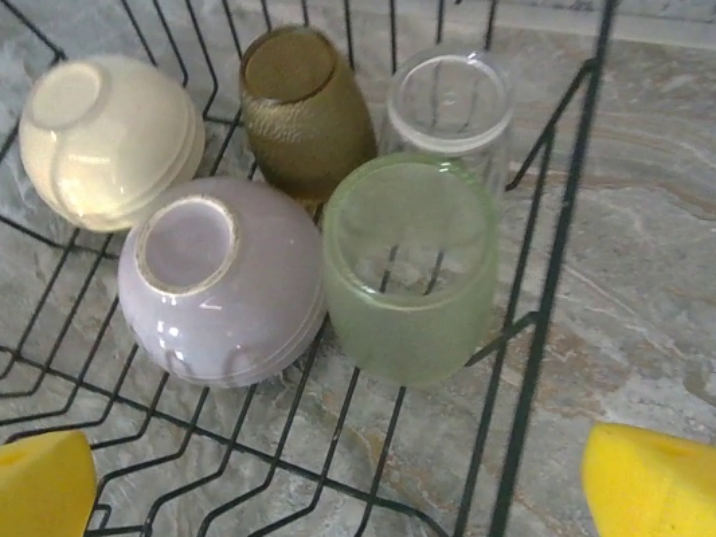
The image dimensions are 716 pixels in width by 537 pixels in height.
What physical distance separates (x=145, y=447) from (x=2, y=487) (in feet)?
0.841

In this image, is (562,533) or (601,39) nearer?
(601,39)

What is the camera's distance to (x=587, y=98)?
0.684 ft

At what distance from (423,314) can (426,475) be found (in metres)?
0.140

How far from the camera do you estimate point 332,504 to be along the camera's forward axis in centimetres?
27.9

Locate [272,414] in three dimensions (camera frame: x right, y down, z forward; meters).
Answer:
(-0.049, 0.083, 0.299)

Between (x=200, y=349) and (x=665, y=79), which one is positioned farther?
(x=665, y=79)

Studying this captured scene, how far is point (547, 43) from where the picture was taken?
0.357 metres

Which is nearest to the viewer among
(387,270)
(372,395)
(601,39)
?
(387,270)

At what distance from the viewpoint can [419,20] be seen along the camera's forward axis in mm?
380

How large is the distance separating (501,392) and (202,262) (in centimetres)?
17.1

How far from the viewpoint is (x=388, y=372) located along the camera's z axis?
0.241 metres

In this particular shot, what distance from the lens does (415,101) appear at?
24.0cm

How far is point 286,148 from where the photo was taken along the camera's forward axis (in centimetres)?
26.5

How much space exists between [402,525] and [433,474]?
0.030 m

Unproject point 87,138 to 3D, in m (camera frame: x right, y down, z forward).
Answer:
(-0.148, -0.071, 0.278)

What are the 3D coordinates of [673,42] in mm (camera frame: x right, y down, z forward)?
(206, -148, 347)

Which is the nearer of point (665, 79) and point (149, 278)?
point (149, 278)

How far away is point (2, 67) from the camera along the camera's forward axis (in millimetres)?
423

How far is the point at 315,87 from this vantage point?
0.797ft

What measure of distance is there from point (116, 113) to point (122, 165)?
1.14 inches

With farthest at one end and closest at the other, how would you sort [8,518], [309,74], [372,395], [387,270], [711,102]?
[711,102]
[372,395]
[309,74]
[387,270]
[8,518]

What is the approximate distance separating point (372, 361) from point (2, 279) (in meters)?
0.284
